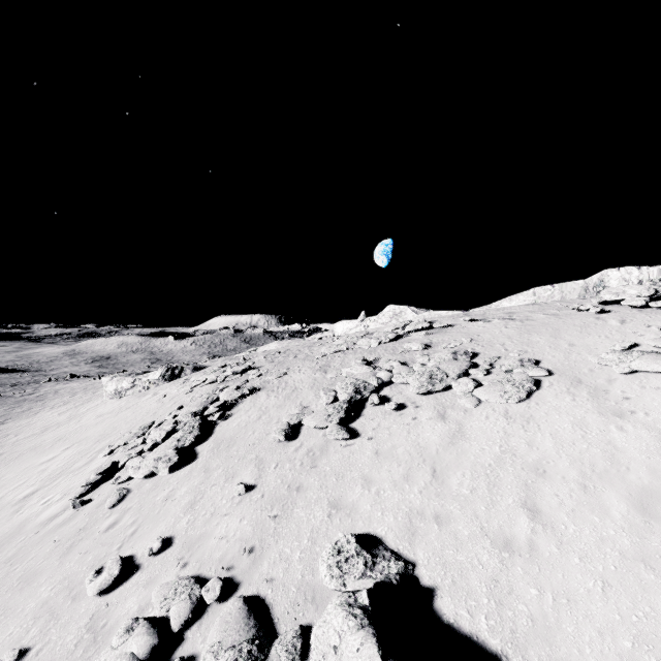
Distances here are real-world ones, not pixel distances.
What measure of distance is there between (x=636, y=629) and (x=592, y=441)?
4482mm

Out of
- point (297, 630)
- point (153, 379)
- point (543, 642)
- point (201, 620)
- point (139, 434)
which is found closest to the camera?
point (543, 642)

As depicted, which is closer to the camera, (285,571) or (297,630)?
(297,630)

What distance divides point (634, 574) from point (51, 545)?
1564 centimetres

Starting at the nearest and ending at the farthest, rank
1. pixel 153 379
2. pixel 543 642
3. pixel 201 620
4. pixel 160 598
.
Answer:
pixel 543 642, pixel 201 620, pixel 160 598, pixel 153 379

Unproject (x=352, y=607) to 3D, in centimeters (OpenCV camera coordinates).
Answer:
(40, 503, 599)

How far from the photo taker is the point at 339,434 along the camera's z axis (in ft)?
38.7

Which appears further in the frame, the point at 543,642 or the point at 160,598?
the point at 160,598

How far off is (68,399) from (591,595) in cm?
5327

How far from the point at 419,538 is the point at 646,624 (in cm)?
383

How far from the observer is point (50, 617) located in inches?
323

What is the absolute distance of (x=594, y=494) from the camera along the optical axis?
24.8ft

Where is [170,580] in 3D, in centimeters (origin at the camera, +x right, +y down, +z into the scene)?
(-390, 613, 809)

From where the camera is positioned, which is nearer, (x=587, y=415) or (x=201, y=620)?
(x=201, y=620)

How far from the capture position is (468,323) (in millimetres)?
19906

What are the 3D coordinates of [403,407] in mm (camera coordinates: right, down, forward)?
(2806, 2965, 12734)

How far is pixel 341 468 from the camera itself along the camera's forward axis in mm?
10430

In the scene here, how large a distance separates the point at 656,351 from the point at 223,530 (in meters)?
15.3

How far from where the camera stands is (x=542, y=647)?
5.48 meters

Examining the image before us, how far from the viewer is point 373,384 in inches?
572

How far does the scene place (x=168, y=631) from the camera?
281 inches

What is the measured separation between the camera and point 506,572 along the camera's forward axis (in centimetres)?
660

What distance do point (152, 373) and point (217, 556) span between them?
1182 inches
